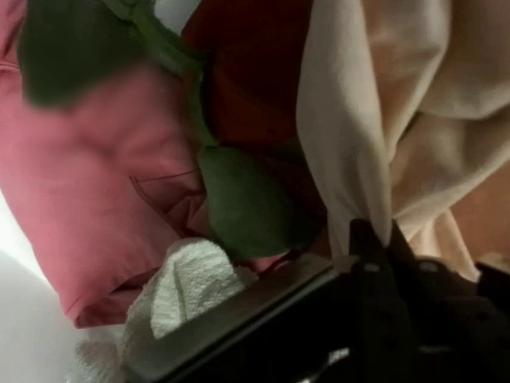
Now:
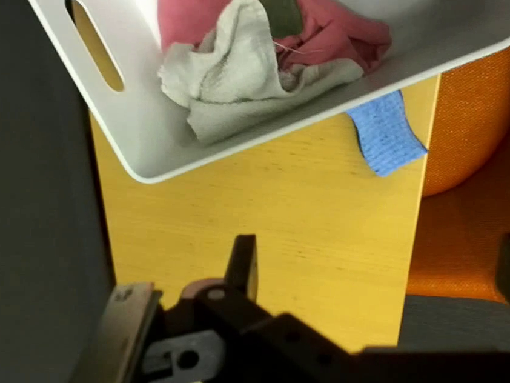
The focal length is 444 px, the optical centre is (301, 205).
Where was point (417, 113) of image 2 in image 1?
hidden
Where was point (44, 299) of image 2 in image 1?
out of view
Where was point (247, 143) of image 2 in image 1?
out of view
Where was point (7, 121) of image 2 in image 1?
out of view
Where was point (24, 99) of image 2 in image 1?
out of view
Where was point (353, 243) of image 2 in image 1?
out of view
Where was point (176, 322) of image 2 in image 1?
on the gripper
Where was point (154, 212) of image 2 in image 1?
out of view
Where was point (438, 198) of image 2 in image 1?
hidden
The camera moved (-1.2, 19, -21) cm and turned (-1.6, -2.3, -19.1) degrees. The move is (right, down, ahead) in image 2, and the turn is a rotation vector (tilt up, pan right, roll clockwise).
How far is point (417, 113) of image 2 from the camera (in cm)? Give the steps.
In image 1: hidden, so can't triangulate
Estimated depth ≈ 51.8 cm
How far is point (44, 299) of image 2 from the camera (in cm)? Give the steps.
In image 1: out of view, so can't triangulate
Estimated depth ≈ 72.8 cm
